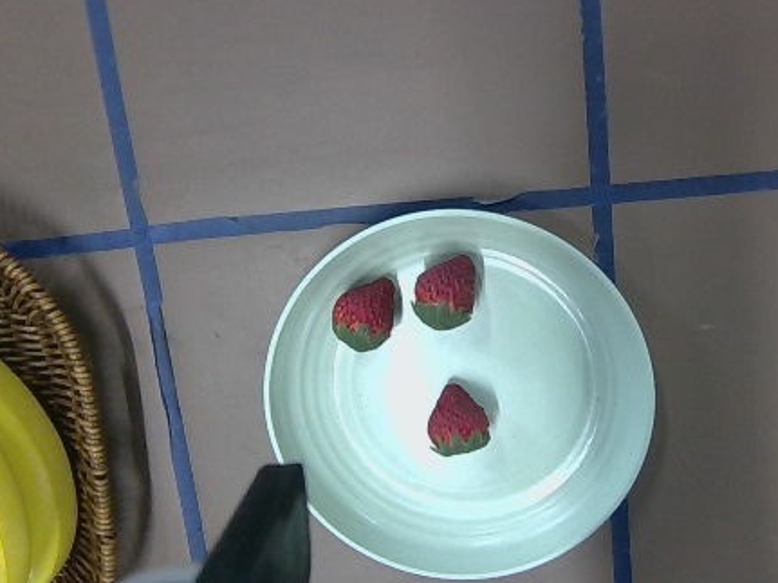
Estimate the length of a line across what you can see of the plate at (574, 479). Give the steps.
Actual span ≈ 20.1 cm
Opposite edges: (357, 232), (561, 554)
Span in pixels = √((561 - 357)² + (554 - 232)²) = 381 px
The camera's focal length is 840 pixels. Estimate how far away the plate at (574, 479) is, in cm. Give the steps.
Distance = focal length × actual span / span in pixels = 840 × 20.1 / 381 = 44.3 cm
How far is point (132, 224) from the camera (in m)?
0.44
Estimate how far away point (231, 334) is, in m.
0.45
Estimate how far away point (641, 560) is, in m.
0.47
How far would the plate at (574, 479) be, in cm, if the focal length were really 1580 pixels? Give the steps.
Distance = focal length × actual span / span in pixels = 1580 × 20.1 / 381 = 83.4 cm
